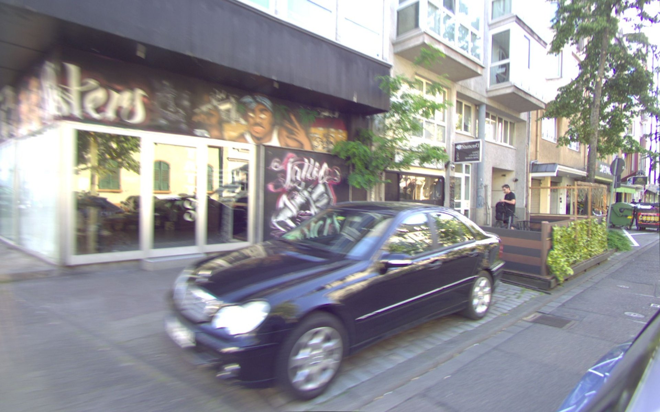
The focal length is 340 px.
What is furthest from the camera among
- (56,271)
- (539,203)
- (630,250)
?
(539,203)

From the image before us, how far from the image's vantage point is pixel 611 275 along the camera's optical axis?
7107 mm

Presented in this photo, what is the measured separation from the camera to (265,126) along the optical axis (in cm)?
766

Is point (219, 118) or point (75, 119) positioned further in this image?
point (219, 118)

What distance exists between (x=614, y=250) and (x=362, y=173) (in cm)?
671

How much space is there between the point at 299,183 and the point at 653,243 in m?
13.5

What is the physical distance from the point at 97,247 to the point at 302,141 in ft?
16.4

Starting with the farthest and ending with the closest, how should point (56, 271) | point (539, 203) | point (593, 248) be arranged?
point (539, 203) > point (593, 248) > point (56, 271)

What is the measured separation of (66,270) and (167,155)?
7260mm

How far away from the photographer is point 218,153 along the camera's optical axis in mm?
13270

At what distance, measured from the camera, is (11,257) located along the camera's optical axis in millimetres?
6331

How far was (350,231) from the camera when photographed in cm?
474

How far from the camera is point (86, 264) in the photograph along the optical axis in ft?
18.3

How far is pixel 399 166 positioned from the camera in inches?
358

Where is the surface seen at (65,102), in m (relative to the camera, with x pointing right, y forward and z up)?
(-4.06, 5.33, 1.50)

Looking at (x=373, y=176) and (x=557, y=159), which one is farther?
(x=557, y=159)

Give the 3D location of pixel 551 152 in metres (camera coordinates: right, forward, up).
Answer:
(13.23, 19.96, 2.79)

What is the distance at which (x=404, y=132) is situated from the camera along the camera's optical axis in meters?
9.59

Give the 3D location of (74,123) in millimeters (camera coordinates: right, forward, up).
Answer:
(-3979, 5413, 1200)

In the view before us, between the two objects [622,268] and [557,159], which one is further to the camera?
[557,159]

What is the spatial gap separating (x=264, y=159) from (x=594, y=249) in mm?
7866

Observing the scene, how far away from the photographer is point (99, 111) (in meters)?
5.62

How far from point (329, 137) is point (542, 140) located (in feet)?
51.2
